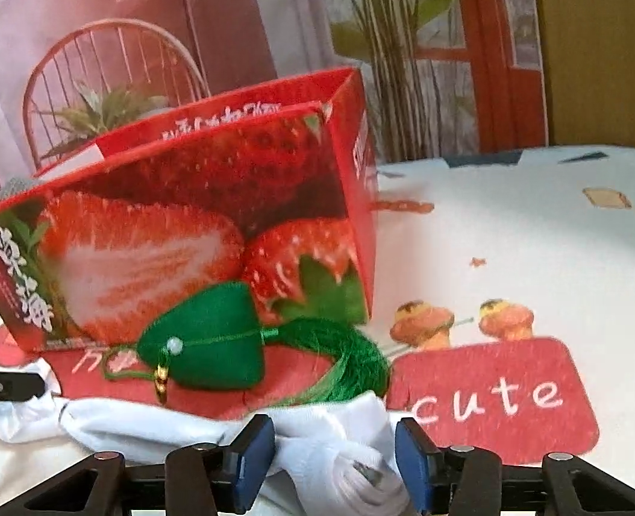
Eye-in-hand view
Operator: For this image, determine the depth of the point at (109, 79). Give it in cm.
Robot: 68.7
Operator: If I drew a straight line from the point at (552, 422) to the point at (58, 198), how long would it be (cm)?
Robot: 30.0
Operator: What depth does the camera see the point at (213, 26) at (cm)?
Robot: 62.6
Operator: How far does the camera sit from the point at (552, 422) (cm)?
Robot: 16.9
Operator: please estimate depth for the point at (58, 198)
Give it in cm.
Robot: 25.2
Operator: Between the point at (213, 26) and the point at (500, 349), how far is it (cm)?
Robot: 63.2
